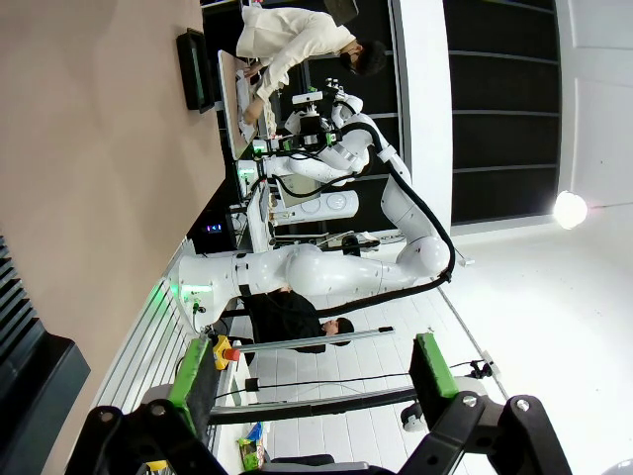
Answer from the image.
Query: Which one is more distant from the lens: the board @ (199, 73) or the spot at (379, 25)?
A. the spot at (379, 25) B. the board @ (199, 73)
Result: A. the spot at (379, 25)
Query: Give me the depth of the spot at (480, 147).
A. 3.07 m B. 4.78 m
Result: B. 4.78 m
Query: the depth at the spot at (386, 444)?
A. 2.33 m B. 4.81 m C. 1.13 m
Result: A. 2.33 m
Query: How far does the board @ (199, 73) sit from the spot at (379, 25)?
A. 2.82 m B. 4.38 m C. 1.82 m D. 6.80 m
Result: B. 4.38 m
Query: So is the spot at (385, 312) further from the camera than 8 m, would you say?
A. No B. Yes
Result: A. No
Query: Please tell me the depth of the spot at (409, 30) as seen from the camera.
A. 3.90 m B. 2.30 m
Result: A. 3.90 m
